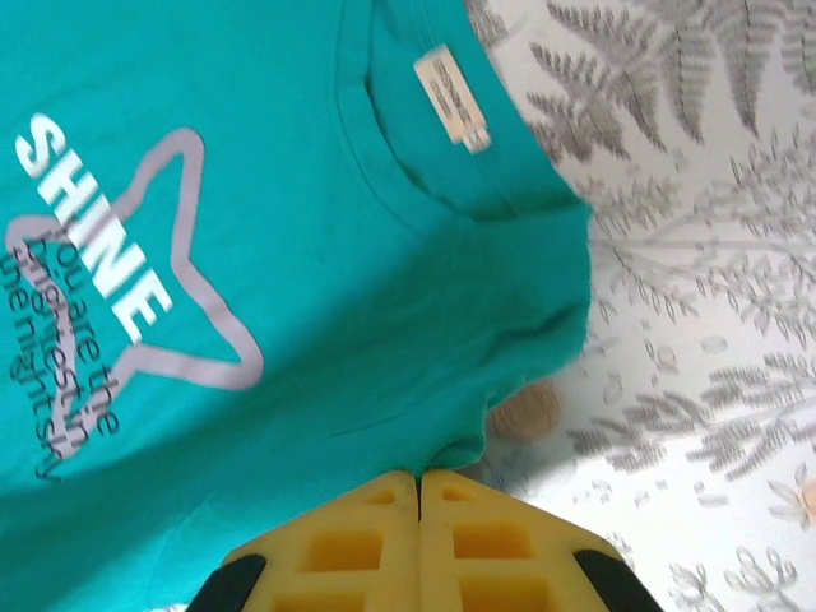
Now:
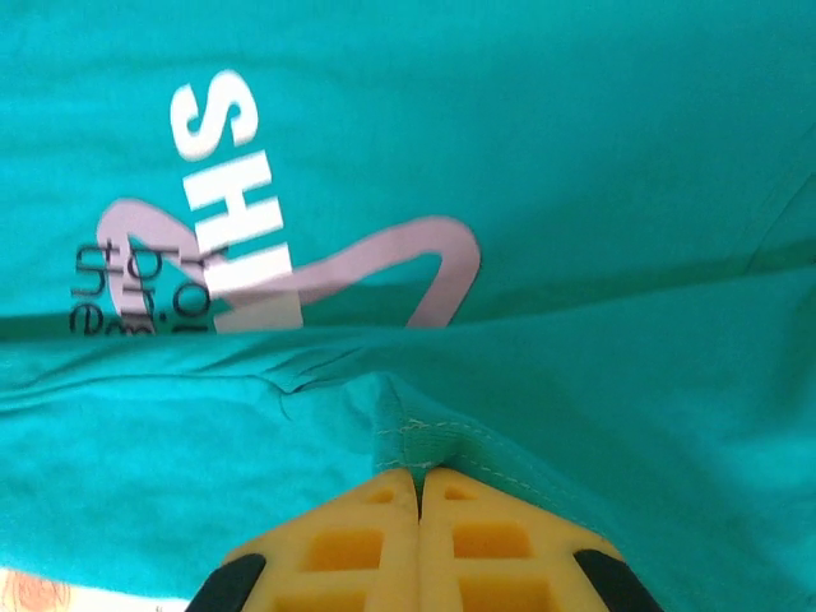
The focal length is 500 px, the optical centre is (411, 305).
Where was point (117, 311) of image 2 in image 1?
[33, 284]
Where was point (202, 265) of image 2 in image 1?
[65, 232]
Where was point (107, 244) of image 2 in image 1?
[13, 250]
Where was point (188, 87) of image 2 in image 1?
[19, 136]
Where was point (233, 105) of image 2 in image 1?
[48, 132]
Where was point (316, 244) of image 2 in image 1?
[117, 185]
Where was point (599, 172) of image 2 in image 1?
[243, 57]
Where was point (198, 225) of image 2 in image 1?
[55, 210]
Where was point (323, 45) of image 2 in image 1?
[78, 72]
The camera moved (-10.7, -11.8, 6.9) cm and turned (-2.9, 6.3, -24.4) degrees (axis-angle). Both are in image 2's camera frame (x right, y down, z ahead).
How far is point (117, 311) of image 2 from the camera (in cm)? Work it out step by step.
Match in image 1: (33, 284)
Lens distortion: small
With the camera's turn undone = (33, 284) rotated by (2.9, -6.3, 24.4) degrees = (-11, 73)
Parallax in y = 73 - 311 = -238 px
Pixels from centre = 73 - 305 = -232 px
Depth = (focal length × move down - pixels from centre × move ahead) / parallax = (500 × (-11.8) - (-232) × 6.9) / (-238) = (-5900 - (-1600.8)) / (-238) = -4299.2 / (-238) = 18.1 cm
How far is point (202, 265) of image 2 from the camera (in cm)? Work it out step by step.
Match in image 1: (65, 232)
Lens distortion: small
With the camera's turn undone = (65, 232) rotated by (2.9, -6.3, 24.4) degrees = (47, 36)
Parallax in y = 36 - 265 = -229 px
Pixels from centre = 36 - 305 = -269 px
Depth = (focal length × move down - pixels from centre × move ahead) / parallax = (500 × (-11.8) - (-269) × 6.9) / (-229) = (-5900 - (-1856.1)) / (-229) = -4043.9 / (-229) = 17.7 cm
